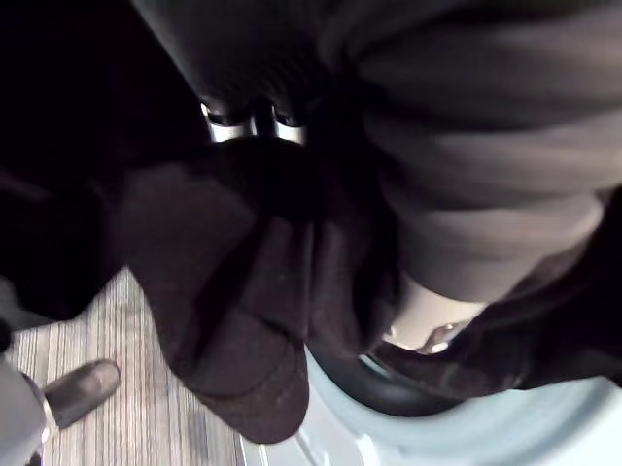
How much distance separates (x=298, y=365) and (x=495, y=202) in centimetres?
6.2

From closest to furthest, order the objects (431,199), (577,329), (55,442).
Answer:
(431,199) → (577,329) → (55,442)

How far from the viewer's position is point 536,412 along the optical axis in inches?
7.15

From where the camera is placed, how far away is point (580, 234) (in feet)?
0.221

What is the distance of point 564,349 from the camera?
126mm

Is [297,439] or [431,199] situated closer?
[431,199]

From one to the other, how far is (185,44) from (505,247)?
0.273 feet

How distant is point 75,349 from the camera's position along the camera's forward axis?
50.3cm

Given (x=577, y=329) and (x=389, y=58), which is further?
(x=577, y=329)

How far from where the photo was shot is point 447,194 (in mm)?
67

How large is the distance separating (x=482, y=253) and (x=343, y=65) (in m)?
0.053

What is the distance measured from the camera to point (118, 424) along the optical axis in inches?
19.43

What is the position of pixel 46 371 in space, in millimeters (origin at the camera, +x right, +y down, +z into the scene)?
(-446, 210, 475)

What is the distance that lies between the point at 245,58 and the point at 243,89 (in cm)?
1.3

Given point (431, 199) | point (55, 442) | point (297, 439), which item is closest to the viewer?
point (431, 199)

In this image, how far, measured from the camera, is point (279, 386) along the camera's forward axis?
0.078 m

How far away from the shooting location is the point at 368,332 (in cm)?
7.8

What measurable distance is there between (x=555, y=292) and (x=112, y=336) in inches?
25.48

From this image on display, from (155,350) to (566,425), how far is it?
23.85 inches

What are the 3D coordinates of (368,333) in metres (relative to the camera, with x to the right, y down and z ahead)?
(0.013, 0.024, 0.078)

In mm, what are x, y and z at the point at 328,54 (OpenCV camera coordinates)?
(2, -39, 61)

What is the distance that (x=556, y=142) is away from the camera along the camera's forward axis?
0.164ft
